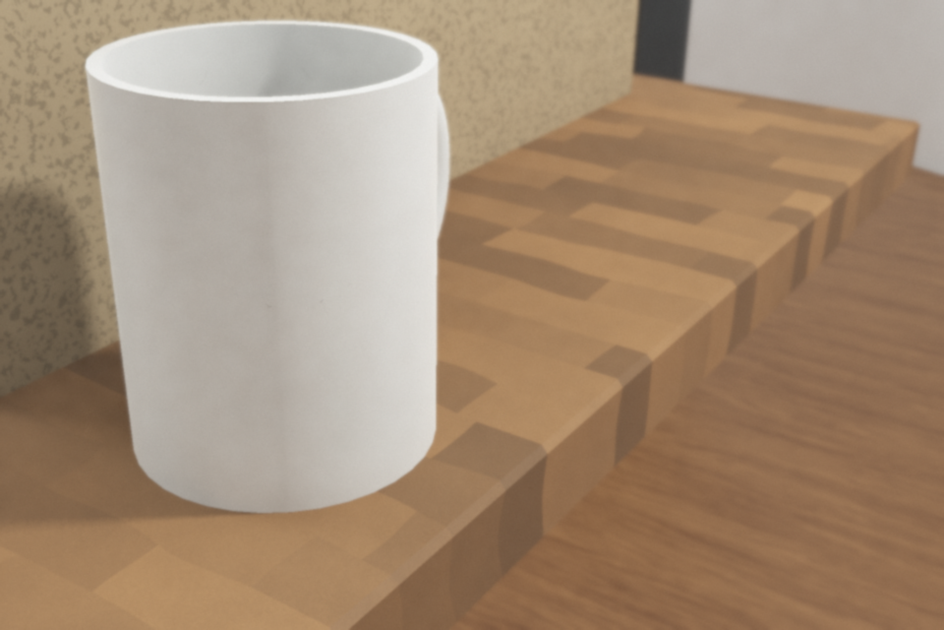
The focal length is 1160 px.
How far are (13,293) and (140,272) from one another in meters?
0.076

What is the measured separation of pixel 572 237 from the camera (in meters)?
0.424

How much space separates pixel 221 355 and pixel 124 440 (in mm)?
60

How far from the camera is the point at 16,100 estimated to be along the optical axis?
293mm

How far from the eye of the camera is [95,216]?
1.064ft

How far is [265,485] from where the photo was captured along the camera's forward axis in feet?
0.863

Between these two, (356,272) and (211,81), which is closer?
(356,272)

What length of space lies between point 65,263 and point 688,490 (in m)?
1.631

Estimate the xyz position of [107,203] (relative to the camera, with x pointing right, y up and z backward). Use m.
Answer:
(-0.080, 0.024, -0.254)

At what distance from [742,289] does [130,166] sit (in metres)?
0.229

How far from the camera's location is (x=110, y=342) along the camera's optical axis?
0.341m

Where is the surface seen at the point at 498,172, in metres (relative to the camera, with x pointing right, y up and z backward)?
(0.011, 0.060, -0.490)

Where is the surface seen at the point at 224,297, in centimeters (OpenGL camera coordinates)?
(-5.2, 0.4, -24.3)

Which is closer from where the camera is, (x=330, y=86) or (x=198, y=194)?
(x=198, y=194)

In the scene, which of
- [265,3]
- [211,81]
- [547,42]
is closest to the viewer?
[211,81]

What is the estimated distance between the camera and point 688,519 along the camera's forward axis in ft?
5.859

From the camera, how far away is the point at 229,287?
242 mm

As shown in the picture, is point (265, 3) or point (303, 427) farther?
point (265, 3)

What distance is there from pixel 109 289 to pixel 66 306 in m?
0.015

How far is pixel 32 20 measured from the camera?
291 mm

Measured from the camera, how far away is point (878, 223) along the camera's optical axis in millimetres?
2961

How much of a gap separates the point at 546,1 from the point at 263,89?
24.4 centimetres

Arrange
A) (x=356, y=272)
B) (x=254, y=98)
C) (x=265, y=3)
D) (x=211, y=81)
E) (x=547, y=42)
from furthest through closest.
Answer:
(x=547, y=42), (x=265, y=3), (x=211, y=81), (x=356, y=272), (x=254, y=98)
